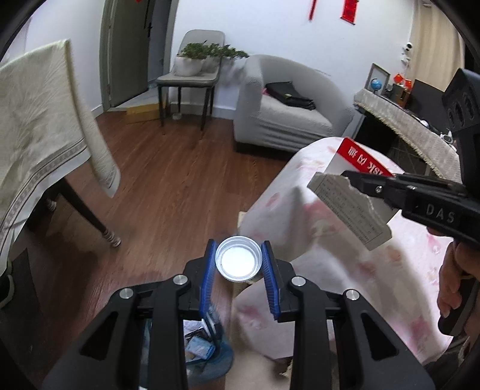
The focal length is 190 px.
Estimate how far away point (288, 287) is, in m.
0.075
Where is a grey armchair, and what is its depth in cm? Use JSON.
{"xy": [285, 108], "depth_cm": 97.8}
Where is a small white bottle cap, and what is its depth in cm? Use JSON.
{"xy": [239, 259], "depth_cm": 11.9}
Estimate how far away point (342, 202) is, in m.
0.117
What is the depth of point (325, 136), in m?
1.021
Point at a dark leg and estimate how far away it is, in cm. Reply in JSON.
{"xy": [90, 216], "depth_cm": 46.3}
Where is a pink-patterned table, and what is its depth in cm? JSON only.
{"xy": [300, 192], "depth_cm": 21.0}
